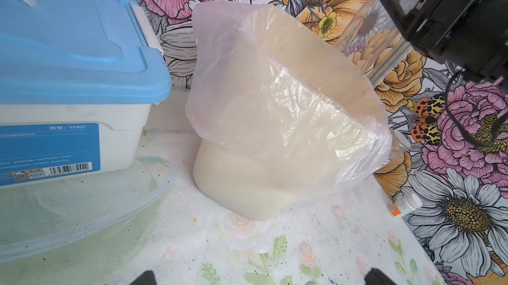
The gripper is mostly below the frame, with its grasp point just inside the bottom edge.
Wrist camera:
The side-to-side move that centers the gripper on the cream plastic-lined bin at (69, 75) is 0.171 m left.
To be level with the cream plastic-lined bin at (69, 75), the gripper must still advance 0.137 m.
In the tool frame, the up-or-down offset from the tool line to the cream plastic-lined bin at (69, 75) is 0.068 m up.
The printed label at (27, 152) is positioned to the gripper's left.
